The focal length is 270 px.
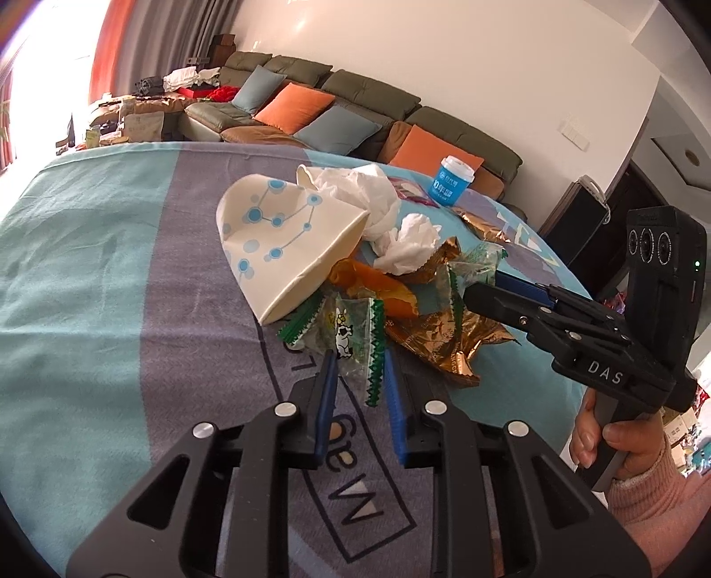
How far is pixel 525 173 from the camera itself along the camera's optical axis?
1.315 m

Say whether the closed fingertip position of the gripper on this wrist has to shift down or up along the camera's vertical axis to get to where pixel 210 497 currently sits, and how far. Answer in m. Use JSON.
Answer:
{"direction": "down", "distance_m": 0.020}

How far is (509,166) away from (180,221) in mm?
1552

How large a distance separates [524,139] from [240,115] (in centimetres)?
191.7

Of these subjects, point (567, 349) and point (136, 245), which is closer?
point (567, 349)

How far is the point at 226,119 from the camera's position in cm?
145.0

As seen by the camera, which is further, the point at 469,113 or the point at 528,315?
the point at 469,113

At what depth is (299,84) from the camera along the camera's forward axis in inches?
62.94

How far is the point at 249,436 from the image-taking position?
6.4 centimetres

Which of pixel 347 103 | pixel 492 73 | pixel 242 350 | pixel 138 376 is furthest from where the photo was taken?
pixel 347 103

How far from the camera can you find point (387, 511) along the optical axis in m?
0.099

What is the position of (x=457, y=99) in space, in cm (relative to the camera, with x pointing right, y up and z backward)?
(61.2, 116.2, -133.9)

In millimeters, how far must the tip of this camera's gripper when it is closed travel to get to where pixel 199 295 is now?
101

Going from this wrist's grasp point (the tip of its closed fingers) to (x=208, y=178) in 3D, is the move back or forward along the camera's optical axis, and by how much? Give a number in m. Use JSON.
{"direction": "forward", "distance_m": 0.109}

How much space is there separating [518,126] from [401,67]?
0.886m

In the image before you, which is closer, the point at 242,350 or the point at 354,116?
the point at 242,350

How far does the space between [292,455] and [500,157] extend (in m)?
1.615

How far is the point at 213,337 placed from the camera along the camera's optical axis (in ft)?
0.419

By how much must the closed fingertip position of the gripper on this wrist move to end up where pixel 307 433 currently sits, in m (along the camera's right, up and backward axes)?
(-0.015, -0.009, 0.059)

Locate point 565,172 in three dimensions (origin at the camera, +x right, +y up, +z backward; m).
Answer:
(1.209, 0.666, -1.157)

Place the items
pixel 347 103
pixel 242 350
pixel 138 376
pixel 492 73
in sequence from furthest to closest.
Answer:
1. pixel 347 103
2. pixel 492 73
3. pixel 242 350
4. pixel 138 376

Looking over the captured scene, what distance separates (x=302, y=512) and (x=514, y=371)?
219 millimetres

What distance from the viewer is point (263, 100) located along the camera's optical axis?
1.663 metres

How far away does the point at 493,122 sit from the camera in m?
1.284

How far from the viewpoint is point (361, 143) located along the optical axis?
4.834ft

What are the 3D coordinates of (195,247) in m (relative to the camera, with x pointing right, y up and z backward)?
(-0.117, 0.028, -0.170)

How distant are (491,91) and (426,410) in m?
1.828
